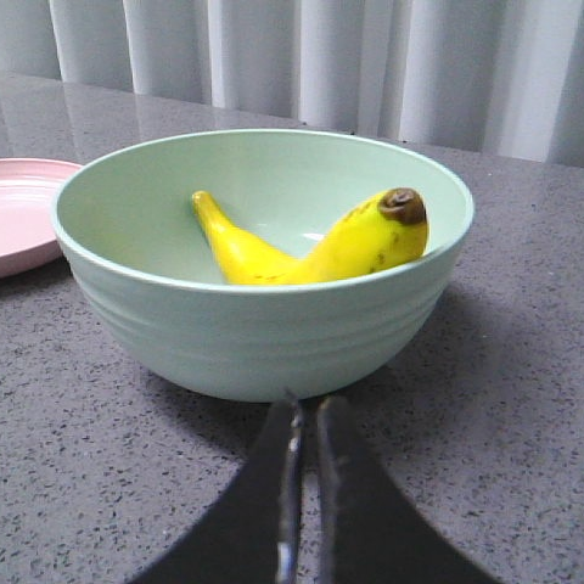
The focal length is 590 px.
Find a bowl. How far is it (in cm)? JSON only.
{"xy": [245, 343], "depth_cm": 21.9}
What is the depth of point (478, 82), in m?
0.65
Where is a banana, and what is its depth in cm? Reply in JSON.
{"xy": [380, 236], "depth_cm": 23.0}
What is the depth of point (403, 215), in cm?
22.5
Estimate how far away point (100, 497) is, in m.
0.24
